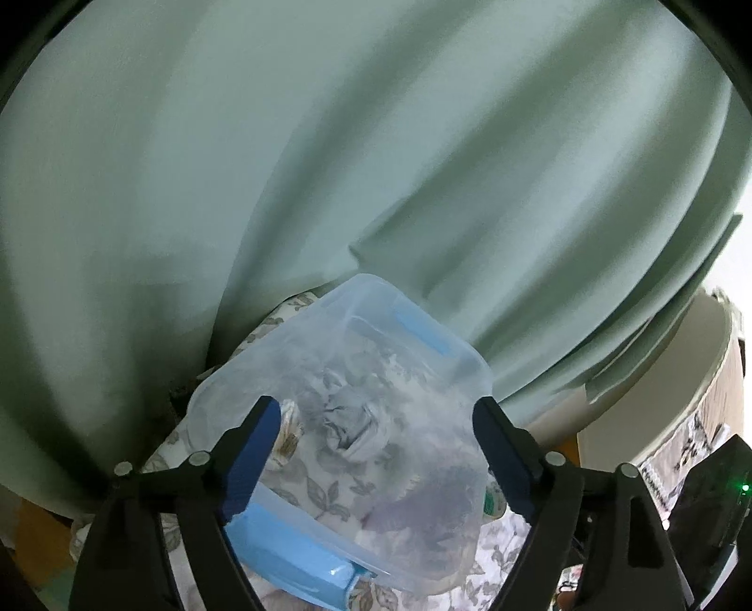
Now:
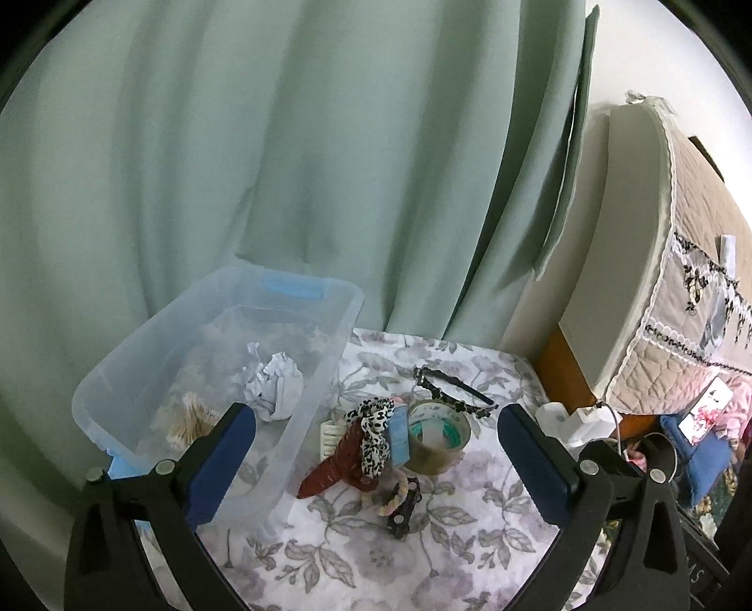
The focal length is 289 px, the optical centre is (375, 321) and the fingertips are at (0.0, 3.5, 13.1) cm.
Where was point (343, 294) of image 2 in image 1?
[469, 364]
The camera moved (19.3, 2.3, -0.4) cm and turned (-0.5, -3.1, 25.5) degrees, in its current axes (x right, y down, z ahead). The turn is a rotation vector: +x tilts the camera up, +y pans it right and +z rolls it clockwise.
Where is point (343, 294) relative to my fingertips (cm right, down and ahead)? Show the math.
In image 1: (469, 364)
Lens distortion: small
With the camera's turn undone = (469, 364) rotated by (0.5, 3.1, -25.5) degrees = (495, 313)
Parallax in x = 495 − 343 = 152 px
Pixels from centre = 495 − 375 = 120 px
Depth = (focal length × move right − pixels from centre × move ahead) / parallax = (289 × 19.3 − 120 × (-0.4)) / 152 = (5577.7 − (-48)) / 152 = 5625.7 / 152 = 37.0 cm
Right of the camera = (x − centre x) × depth / focal length = (343 − 375) × 37.0 / 289 = -4.1 cm
Down from the camera = (y − centre y) × depth / focal length = (294 − 321) × 37.0 / 289 = -3.5 cm
Offset = (right, down, depth) − fingertips = (-4.1, -3.5, 37.0) − (0.0, 3.5, 13.1) = (-4.1, -7.0, 23.9) cm
Between the fingers? no
